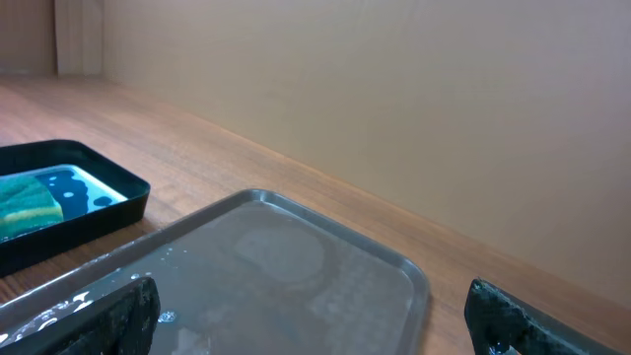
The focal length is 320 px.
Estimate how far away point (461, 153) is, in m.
0.558
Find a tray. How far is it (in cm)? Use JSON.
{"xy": [279, 285], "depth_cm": 35.8}
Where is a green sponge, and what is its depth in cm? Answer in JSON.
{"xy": [30, 206], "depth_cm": 33.1}
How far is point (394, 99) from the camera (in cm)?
58.5
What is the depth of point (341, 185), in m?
0.650
